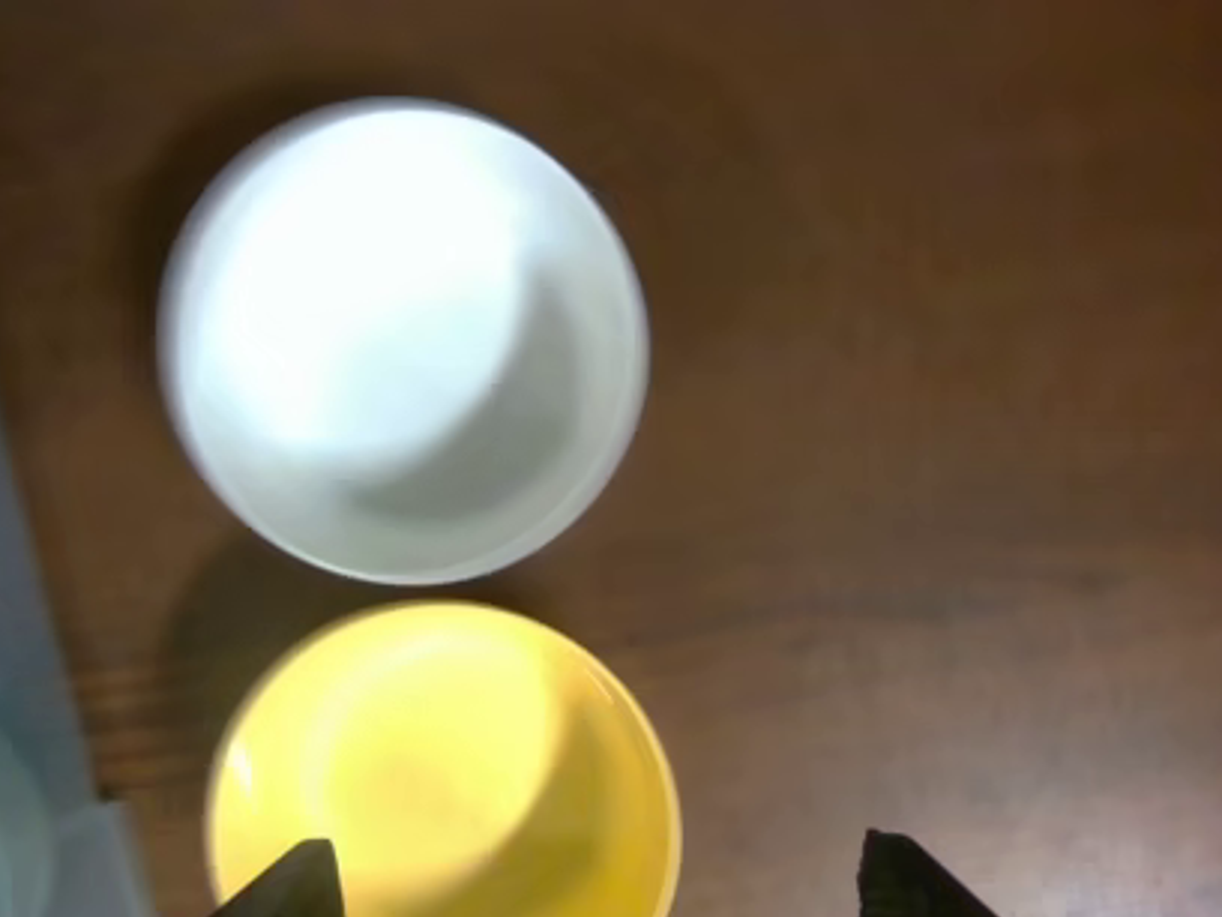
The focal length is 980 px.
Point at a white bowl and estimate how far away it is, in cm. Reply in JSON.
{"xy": [402, 313], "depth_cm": 28.8}
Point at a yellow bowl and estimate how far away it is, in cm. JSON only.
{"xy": [438, 744], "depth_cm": 29.3}
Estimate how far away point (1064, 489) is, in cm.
29.9
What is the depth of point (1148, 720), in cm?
30.1
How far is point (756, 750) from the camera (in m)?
0.298
